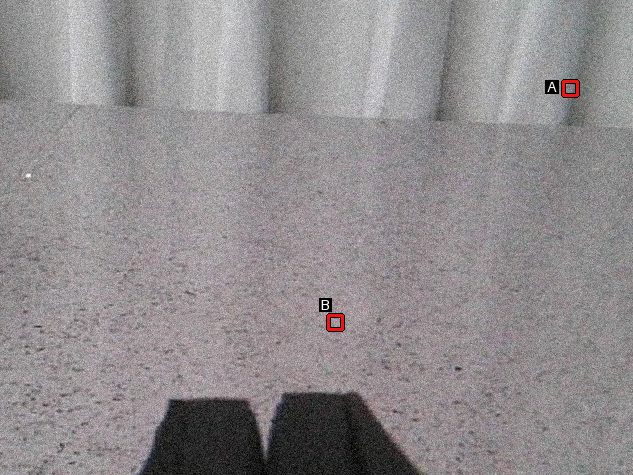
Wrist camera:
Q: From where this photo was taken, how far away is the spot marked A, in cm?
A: Roughly 72.7cm from the viewpoint.
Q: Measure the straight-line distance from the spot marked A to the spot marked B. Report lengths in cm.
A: It's about 47.9cm.
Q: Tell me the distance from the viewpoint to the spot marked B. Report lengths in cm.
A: Around 34.1cm.
